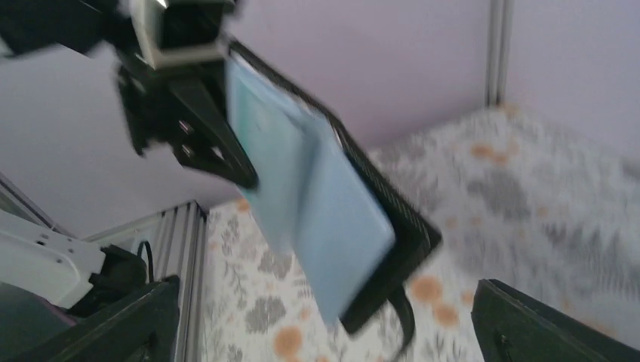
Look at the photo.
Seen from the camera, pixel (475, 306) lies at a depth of 9.8cm.
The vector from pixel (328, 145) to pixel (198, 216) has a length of 62.8cm.
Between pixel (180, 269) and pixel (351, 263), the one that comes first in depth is pixel (351, 263).
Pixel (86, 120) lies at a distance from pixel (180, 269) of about 32.2cm.
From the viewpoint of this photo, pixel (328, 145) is 14.9cm away.
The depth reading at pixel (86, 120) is 58.4cm.
